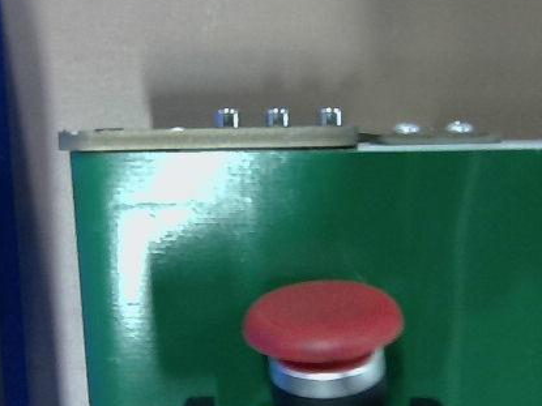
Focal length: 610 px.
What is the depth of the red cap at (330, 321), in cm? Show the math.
Actual size ≈ 4.3 cm
Edge pixels: (243, 331), (401, 314)
Size in the image = sqrt((401 - 243)^2 + (331 - 314)^2) = 159 px
Distance = focal length * actual size / size in the image = 610 * 4.3 / 159 = 16.5 cm
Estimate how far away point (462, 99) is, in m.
0.229
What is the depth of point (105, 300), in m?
0.169
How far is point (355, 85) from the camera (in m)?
0.228
